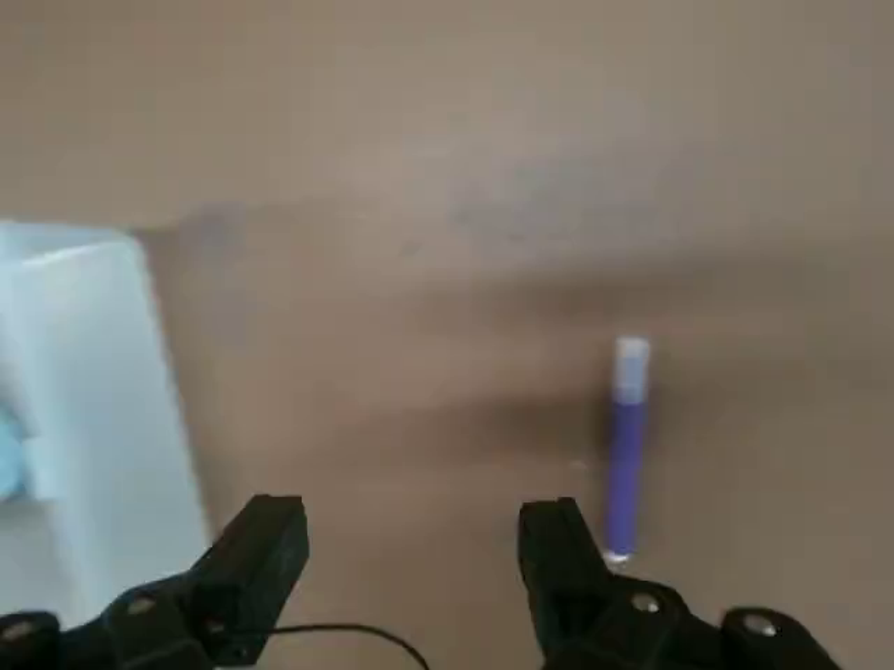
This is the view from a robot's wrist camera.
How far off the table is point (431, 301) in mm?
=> About 0 mm.
